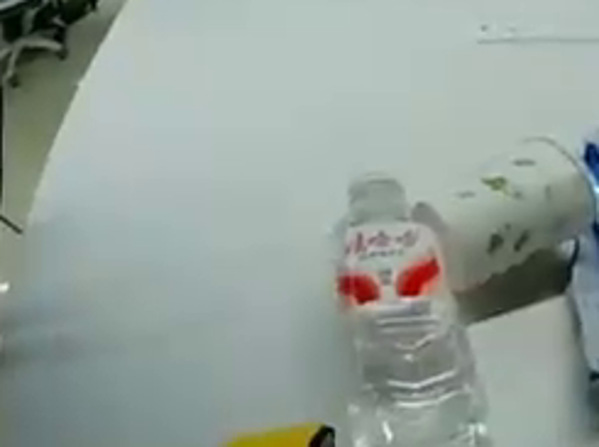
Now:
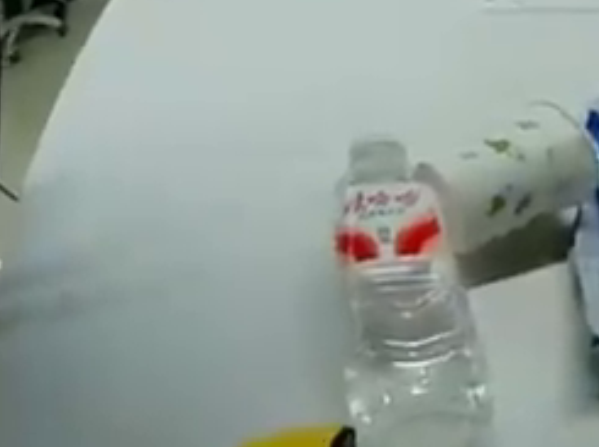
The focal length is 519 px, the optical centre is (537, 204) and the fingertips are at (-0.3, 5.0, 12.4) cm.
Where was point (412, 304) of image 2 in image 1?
[413, 346]
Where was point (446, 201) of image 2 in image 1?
[444, 241]
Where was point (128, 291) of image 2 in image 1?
[132, 331]
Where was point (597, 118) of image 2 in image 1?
[594, 150]
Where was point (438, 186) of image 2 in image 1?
[437, 226]
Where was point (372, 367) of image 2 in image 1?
[375, 404]
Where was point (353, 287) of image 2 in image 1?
[355, 327]
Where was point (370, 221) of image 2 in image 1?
[371, 262]
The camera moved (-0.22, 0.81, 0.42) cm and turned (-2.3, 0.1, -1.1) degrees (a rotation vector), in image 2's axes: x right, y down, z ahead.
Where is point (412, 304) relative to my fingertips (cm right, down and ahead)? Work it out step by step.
Same point in image 1: (413, 346)
Lens distortion: too large to triangulate
Depth ≈ 18.8 cm
Right of the camera ≈ -4.7 cm
Down from the camera ≈ 3.7 cm
From the fingertips = (right, down, depth) - fingertips = (-4.7, 3.7, 18.8) - (-0.3, 5.0, 12.4) = (-4.4, -1.3, 6.4) cm
Between the fingers? no
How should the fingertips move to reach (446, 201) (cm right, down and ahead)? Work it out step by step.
Same point in image 1: (444, 241)
Lens distortion: small
Corrected for the turn = (444, 241) rotated by (2.3, -0.1, 1.1) degrees = (443, 218)
Parallax in y = 218 - 201 = 17 px
Pixels from centre = 218 - 204 = 14 px
Depth = (focal length · move down - pixels from centre · move ahead) / parallax = (519 · 0.81 - 14 · 0.42) / 17 = (420.39 - 5.88) / 17 = 414.51 / 17 = 24.4 cm
Right of the camera = (x - centre x) · depth / focal length = (446 - 537) · 24.4 / 519 = -4.3 cm
Down from the camera = (y - centre y) · depth / focal length = (201 - 204) · 24.4 / 519 = -0.1 cm
From the fingertips = (right, down, depth) - fingertips = (-4.3, -0.1, 24.4) - (-0.3, 5.0, 12.4) = (-4.0, -5.1, 12.0) cm
Between the fingers? no
